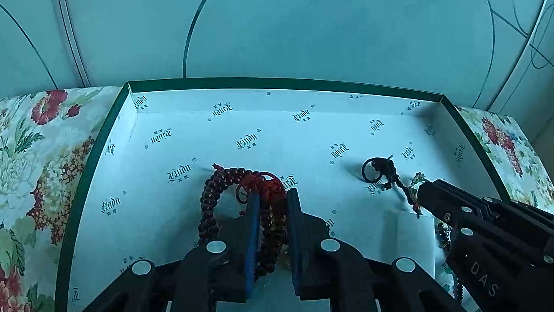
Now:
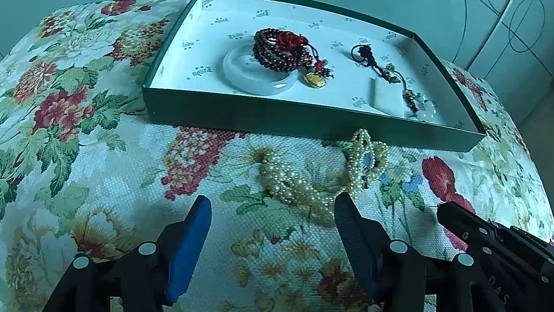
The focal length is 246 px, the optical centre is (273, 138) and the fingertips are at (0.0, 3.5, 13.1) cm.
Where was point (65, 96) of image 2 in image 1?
[3, 277]
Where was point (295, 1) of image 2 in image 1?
[270, 84]
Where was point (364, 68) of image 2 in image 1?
[381, 193]
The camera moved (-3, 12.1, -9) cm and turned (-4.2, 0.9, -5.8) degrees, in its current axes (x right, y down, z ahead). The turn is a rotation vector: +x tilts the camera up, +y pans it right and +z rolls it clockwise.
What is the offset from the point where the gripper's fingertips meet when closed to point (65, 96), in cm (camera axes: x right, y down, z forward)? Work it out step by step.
Same point in image 1: (3, 277)
Lens distortion: too large to triangulate
Depth by eye ≈ 16.4 cm
Right of the camera ≈ -19.2 cm
Down from the camera ≈ -3.9 cm
From the fingertips = (right, down, depth) - fingertips = (-19.2, -3.9, 16.4) - (0.0, 3.5, 13.1) = (-19.2, -7.4, 3.3) cm
Between the fingers? no
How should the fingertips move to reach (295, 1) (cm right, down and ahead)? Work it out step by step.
Same point in image 1: (270, 84)
Lens distortion: too large to triangulate
Depth by eye ≈ 29.0 cm
Right of the camera ≈ 3.0 cm
Down from the camera ≈ -18.1 cm
From the fingertips = (right, down, depth) - fingertips = (3.0, -18.1, 29.0) - (0.0, 3.5, 13.1) = (3.0, -21.6, 15.9) cm
Between the fingers? no
